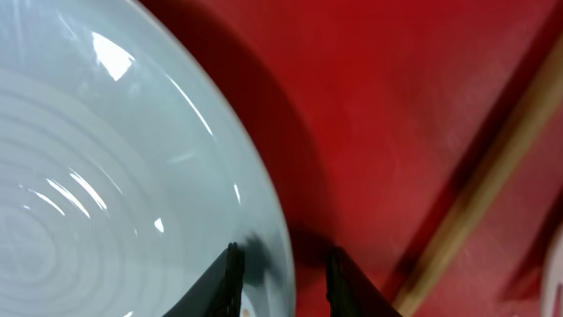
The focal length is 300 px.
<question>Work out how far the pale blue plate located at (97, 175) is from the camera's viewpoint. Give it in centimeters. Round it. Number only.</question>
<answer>9</answer>
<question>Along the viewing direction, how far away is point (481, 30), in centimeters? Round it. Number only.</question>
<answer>7</answer>
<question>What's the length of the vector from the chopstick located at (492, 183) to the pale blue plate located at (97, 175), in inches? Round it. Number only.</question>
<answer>5</answer>
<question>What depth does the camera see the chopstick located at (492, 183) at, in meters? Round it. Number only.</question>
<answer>0.09</answer>
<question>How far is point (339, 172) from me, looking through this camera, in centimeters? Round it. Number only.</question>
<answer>9</answer>
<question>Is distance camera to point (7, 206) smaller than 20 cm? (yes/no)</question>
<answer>yes</answer>
